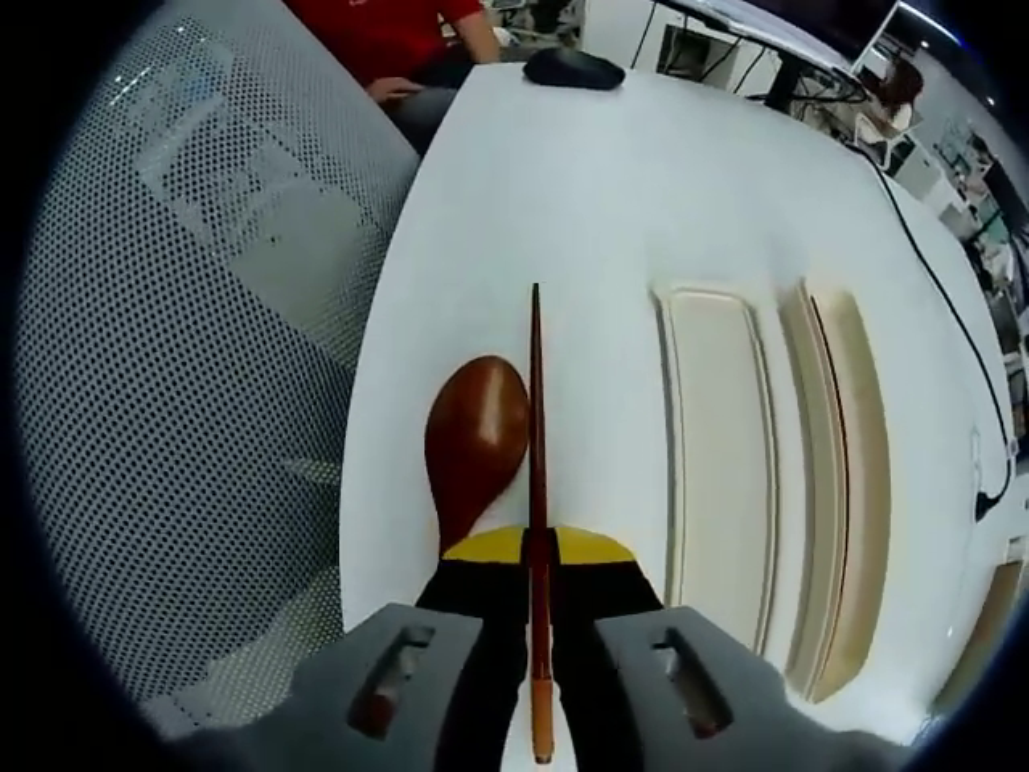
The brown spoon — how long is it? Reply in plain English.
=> Around 6.4 centimetres, longest side.
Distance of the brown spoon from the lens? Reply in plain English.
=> 12.5 centimetres, roughly.
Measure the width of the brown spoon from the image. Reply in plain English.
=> roughly 3.8 centimetres
